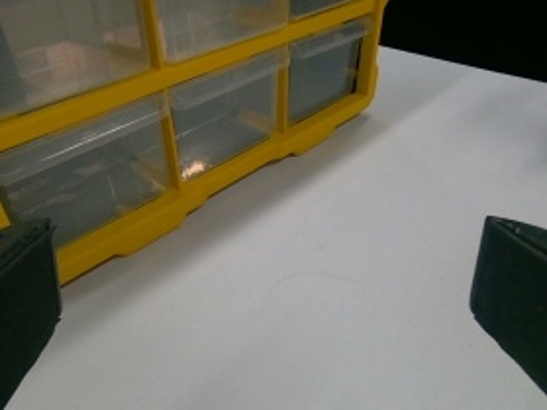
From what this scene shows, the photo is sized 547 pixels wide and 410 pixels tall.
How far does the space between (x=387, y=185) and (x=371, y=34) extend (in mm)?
156

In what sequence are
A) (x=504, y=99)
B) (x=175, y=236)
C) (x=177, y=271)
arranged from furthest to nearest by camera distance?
1. (x=504, y=99)
2. (x=175, y=236)
3. (x=177, y=271)

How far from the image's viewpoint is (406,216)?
34.4 cm

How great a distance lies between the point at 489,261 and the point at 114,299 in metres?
0.23

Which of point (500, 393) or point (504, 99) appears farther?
point (504, 99)

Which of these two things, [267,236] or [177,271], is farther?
[267,236]

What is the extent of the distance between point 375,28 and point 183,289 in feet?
1.02

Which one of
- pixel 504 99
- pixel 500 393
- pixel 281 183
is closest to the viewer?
pixel 500 393

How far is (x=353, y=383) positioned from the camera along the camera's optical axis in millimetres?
232

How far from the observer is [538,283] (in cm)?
8.0

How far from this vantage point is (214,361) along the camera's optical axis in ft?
0.78

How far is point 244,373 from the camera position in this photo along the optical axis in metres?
0.23

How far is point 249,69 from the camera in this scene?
318 mm

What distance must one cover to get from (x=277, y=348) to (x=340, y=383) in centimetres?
3.8

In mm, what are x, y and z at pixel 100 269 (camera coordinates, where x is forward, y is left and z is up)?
(288, 122, -46)

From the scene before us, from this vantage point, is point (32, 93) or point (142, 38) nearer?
point (32, 93)

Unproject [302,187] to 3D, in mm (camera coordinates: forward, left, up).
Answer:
(372, -24, 15)

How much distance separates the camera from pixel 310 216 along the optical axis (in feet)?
1.12

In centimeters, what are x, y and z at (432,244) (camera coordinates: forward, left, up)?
(32.1, -11.2, -2.8)

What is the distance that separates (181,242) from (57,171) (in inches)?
4.12

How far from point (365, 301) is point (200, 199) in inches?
5.64

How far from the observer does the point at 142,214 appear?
0.980 feet

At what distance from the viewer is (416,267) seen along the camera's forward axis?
302 millimetres
